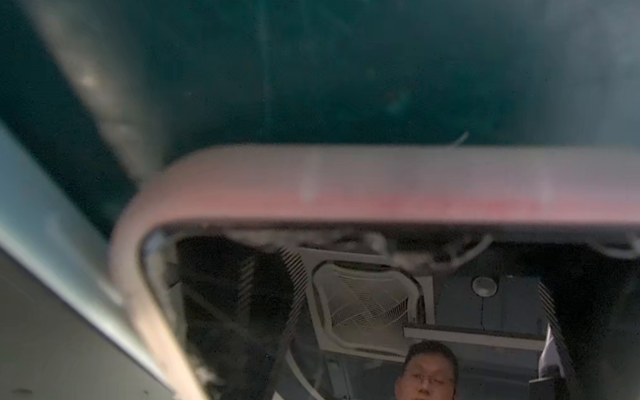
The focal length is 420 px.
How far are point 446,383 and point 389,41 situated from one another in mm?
68

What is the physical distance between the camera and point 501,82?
0.190ft

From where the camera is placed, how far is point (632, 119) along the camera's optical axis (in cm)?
6.3

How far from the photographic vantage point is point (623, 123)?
0.208 ft

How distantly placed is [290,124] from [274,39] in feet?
0.038

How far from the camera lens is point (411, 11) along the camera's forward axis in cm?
5.1

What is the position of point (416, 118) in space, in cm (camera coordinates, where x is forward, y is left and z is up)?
(6.1, -1.5, 1.1)

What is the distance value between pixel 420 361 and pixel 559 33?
61 mm

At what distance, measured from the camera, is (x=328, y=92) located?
58mm

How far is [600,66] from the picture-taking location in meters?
0.056

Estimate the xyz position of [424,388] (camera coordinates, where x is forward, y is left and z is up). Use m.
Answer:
(0.089, -0.023, -0.038)

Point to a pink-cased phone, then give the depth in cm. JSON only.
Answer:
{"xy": [428, 382], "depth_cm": 8.7}

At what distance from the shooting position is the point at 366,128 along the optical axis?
6.2 centimetres

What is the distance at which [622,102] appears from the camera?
0.061 metres
